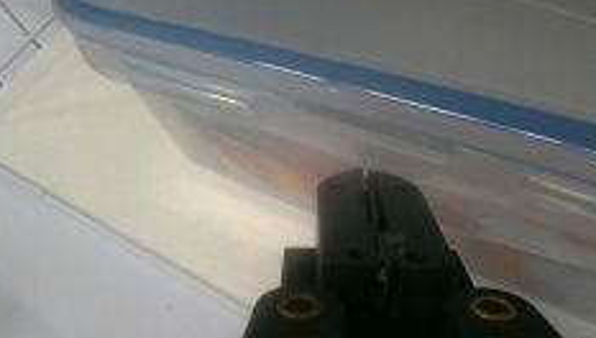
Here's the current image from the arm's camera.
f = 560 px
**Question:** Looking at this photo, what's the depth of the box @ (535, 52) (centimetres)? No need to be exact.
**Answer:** Around 9cm.

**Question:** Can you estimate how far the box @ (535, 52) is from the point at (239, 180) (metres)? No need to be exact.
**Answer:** Close to 0.11m.

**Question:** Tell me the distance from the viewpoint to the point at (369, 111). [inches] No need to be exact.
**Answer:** It's about 4in away.

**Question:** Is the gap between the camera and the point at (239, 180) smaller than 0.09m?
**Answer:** No.

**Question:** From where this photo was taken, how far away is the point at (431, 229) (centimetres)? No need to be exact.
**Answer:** It's about 8cm away.

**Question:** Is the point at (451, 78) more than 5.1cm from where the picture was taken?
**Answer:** Yes.

